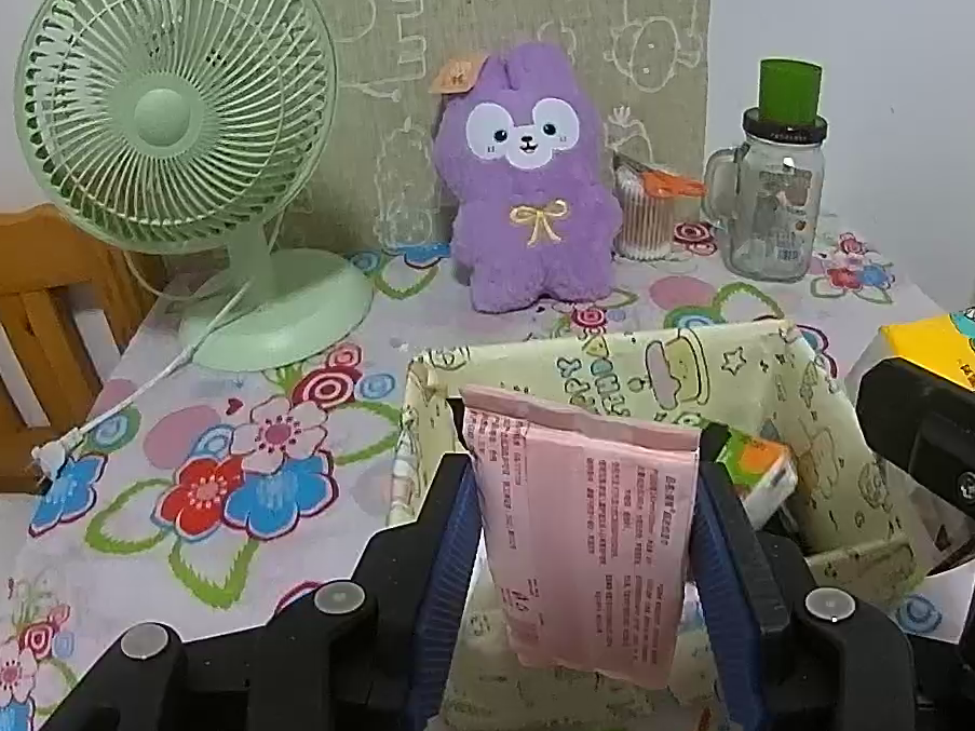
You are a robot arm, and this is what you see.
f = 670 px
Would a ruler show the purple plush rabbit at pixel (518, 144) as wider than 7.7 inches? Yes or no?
no

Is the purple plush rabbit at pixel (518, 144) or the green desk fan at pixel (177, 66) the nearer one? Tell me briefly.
Should be the green desk fan.

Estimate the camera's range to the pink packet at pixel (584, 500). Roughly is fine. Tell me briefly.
4 inches from the camera.

